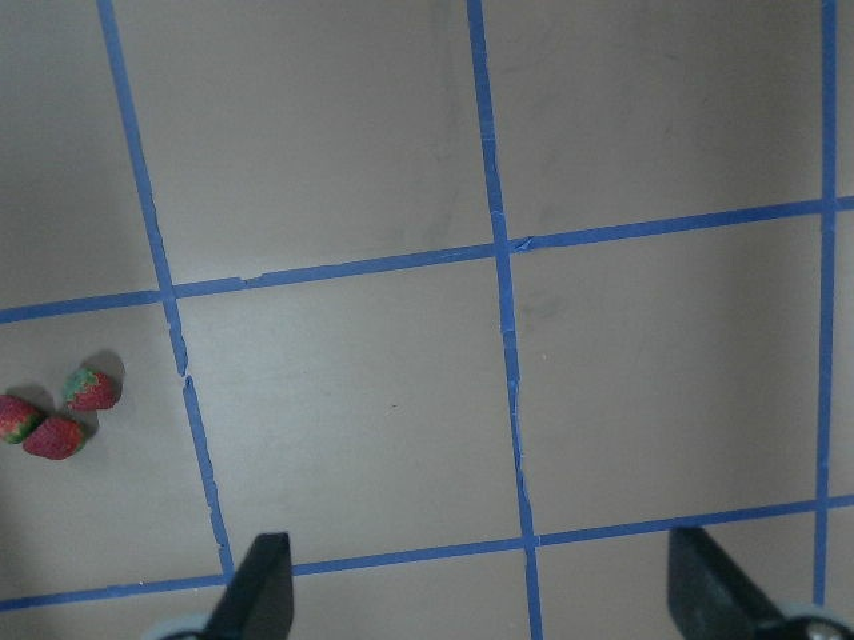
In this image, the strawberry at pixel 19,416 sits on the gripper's left.
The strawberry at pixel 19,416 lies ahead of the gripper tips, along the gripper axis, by 0.280 meters.
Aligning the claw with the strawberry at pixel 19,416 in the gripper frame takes 0.312 meters left and 0.040 meters down.
